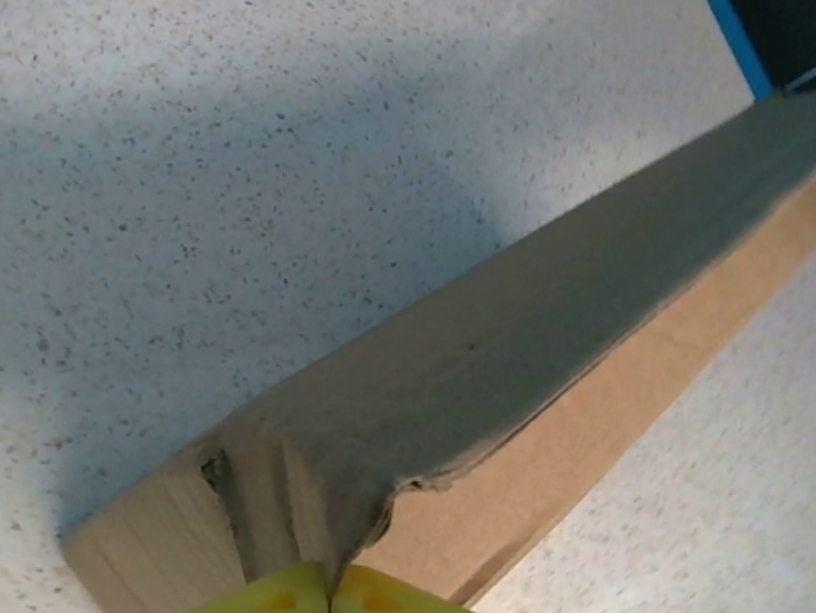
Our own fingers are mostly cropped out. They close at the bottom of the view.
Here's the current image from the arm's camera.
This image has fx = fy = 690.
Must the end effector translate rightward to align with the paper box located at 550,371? yes
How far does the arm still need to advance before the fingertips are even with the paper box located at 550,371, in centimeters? 4.2
